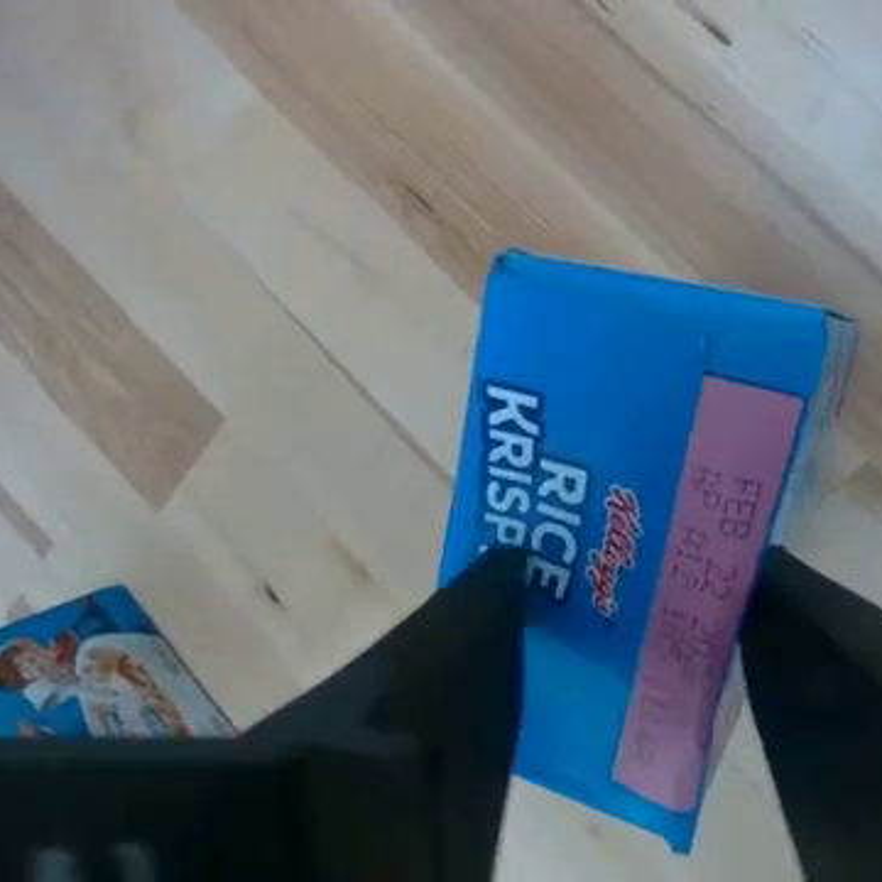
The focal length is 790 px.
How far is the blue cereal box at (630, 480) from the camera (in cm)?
10.7
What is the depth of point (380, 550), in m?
0.24
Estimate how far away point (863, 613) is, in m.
0.09
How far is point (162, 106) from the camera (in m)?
0.24
